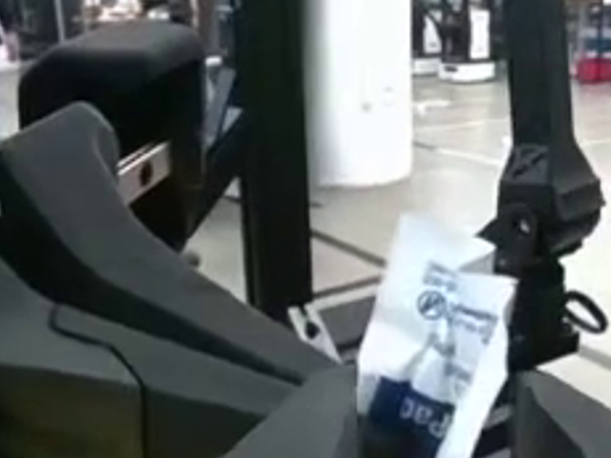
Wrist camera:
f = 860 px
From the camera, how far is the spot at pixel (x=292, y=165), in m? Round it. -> That's 0.53 metres.
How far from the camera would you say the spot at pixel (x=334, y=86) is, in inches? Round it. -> Estimated at 163 inches.
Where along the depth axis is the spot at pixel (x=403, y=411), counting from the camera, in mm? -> The camera is 112 millimetres from the spot at pixel (x=403, y=411).
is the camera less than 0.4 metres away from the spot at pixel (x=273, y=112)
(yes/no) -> No.
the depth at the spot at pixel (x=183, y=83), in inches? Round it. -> Roughly 8 inches.
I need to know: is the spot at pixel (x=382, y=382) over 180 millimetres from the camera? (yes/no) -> No.
